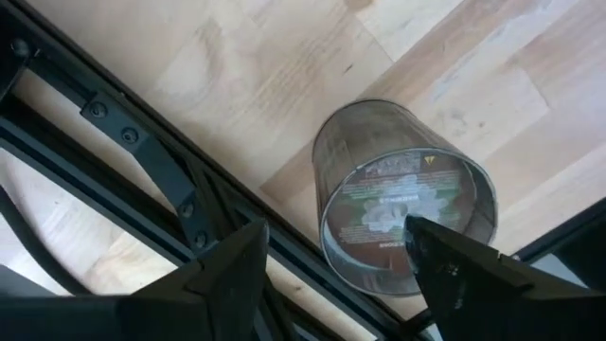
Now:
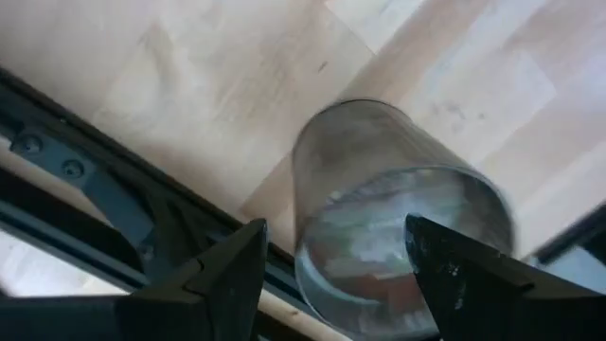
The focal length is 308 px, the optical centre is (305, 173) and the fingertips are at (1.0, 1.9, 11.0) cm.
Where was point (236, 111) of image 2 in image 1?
[269, 100]
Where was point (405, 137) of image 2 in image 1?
[416, 130]
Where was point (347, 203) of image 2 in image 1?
[363, 180]
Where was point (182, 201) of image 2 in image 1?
[215, 173]
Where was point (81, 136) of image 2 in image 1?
[137, 109]
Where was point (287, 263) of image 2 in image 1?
[298, 240]
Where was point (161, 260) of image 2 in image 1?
[198, 216]
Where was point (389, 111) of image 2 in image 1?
[402, 110]
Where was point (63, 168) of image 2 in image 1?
[122, 133]
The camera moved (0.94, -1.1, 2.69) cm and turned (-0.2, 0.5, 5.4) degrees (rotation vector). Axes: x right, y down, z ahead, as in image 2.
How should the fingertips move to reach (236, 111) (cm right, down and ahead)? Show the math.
Match in image 1: (269, 100)
Lens distortion: small
Without the rotation = (269, 100) rotated by (0.2, -0.5, -5.4) degrees = (259, 103)
Parallax in x = 259 − 236 = 23 px
Pixels from centre = 259 − 305 = -46 px
Depth = (focal length × move right − pixels from centre × move ahead) ÷ parallax = (308 × 0.94 − (-46) × 2.69) ÷ 23 = (289.52 − (-123.74)) ÷ 23 = 413.26 ÷ 23 = 18.0 cm
Right of the camera = (x − centre x) × depth ÷ focal length = (236 − 305) × 18.0 ÷ 308 = -4.0 cm
Down from the camera = (y − centre y) × depth ÷ focal length = (111 − 173) × 18.0 ÷ 308 = -3.6 cm
Offset = (right, down, depth) − fingertips = (-4.0, -3.6, 18.0) − (1.0, 1.9, 11.0) = (-5.0, -5.5, 7.0) cm
Between the fingers? no
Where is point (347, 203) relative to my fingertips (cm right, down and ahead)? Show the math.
Match in image 1: (363, 180)
Lens distortion: small
Without the rotation = (363, 180) rotated by (0.2, -0.5, -5.4) degrees = (361, 174)
Parallax in y = 174 − 203 = -29 px
Pixels from centre = 174 − 173 = 1 px
Depth = (focal length × move down − pixels from centre × move ahead) ÷ parallax = (308 × (-1.1) − 1 × 2.69) ÷ (-29) = (-338.8 − 2.69) ÷ (-29) = -341.49 ÷ (-29) = 11.8 cm
Right of the camera = (x − centre x) × depth ÷ focal length = (347 − 305) × 11.8 ÷ 308 = 1.6 cm
Down from the camera = (y − centre y) × depth ÷ focal length = (203 − 173) × 11.8 ÷ 308 = 1.1 cm
Offset = (right, down, depth) − fingertips = (1.6, 1.1, 11.8) − (1.0, 1.9, 11.0) = (0.6, -0.8, 0.8) cm
Between the fingers? maybe
